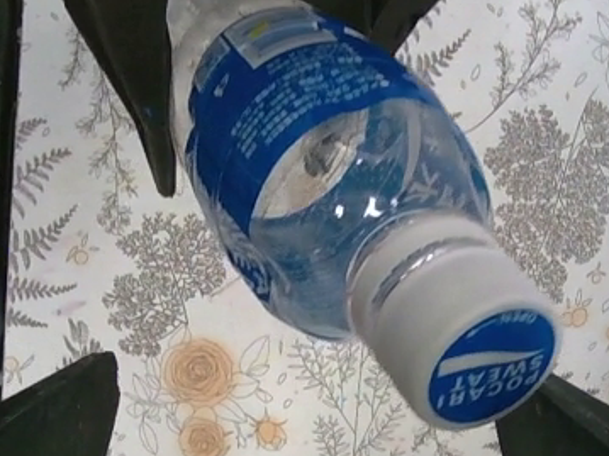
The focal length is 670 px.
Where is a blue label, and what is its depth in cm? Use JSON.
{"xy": [496, 367], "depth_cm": 11.0}
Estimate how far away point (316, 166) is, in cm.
13.1
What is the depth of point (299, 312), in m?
0.145
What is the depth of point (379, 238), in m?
0.123
